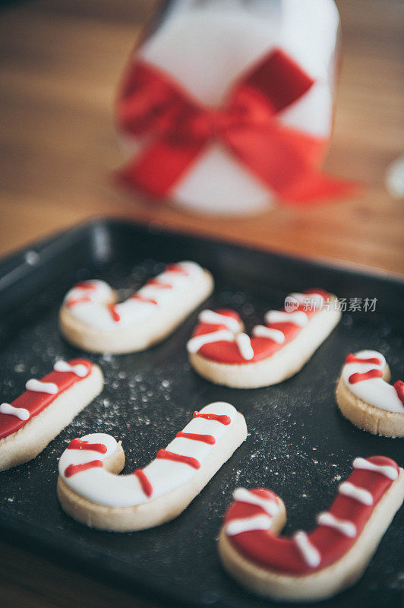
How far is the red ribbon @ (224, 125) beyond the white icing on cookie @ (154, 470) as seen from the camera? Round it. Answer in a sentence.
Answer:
The front-to-back separation from the white icing on cookie @ (154, 470) back to the red ribbon @ (224, 125) is 0.14 m.
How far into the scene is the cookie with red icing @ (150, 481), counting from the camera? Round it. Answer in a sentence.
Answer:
Looking through the camera, the cookie with red icing @ (150, 481) is about 0.38 m away.
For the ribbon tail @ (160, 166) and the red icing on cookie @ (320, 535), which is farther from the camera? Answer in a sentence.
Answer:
Between the ribbon tail @ (160, 166) and the red icing on cookie @ (320, 535), the greater distance from the camera belongs to the ribbon tail.
